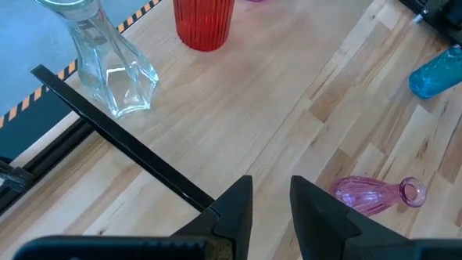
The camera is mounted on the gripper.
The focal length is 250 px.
Q: If a scanner swept across the photo starting from its right edge, which would it reach first, the pink vase at pixel (365, 193) or the ribbed red vase at pixel (202, 15)?
A: the pink vase
Q: If a scanner bar swept this photo starting at its right side, which would it pass over later, the pink vase at pixel (365, 193) or the ribbed red vase at pixel (202, 15)?
A: the ribbed red vase
Q: For a grab at the centre of this view, which way would the grab be too far relative to the black metal bar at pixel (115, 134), left or right?
A: right
Q: Suppose the black metal bar and the pink vase at pixel (365, 193) traded spots. Would the black metal bar then be farther from the camera than the pink vase at pixel (365, 193)?
A: yes
